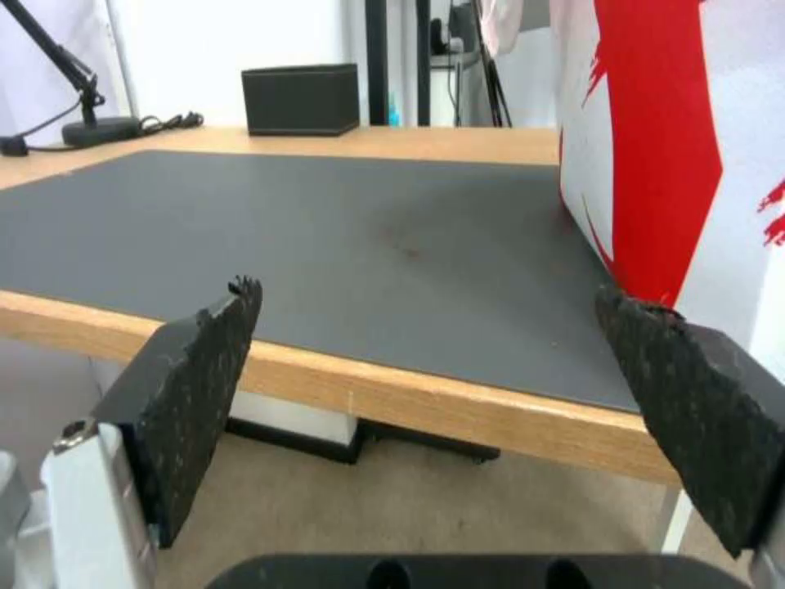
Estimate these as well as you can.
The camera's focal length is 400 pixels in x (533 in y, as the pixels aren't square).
(1) i need the depth for the black box
Answer in metres. Round it.
Solution: 0.75
(2) What would the black box measure tip to tip in metres? Round it.
Solution: 0.22
